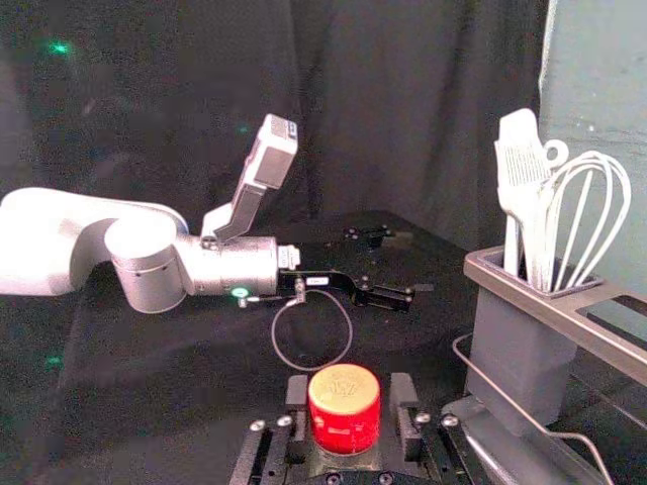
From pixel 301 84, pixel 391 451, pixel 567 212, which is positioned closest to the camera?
pixel 391 451

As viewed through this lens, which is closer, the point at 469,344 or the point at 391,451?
the point at 391,451

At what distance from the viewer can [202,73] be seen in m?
0.681

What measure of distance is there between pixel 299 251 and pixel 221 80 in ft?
1.450

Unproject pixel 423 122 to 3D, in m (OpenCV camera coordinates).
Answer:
(0.207, -0.250, 0.823)

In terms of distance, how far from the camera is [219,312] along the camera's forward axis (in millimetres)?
521

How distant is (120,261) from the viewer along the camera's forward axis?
1.111 feet

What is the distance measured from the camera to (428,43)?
2.488 feet

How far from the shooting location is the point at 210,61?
67.7cm

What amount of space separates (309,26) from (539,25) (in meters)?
0.438

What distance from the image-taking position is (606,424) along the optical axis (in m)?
0.340

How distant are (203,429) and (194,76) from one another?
22.48 inches

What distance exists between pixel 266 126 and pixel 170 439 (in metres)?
0.280

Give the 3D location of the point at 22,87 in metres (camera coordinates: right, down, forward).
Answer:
(-0.478, -0.249, 0.628)

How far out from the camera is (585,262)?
0.245 metres

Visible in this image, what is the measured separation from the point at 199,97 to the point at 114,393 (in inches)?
19.86

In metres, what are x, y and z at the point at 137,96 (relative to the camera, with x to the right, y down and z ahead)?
(-0.314, -0.250, 0.672)

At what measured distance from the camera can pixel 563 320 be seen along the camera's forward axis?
21.9 centimetres

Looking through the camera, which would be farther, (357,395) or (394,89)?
(394,89)

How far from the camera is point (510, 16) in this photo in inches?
29.53

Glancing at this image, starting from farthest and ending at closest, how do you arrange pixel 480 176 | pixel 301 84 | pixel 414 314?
1. pixel 480 176
2. pixel 301 84
3. pixel 414 314

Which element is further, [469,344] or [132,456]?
[469,344]

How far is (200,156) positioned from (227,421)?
51.6 centimetres
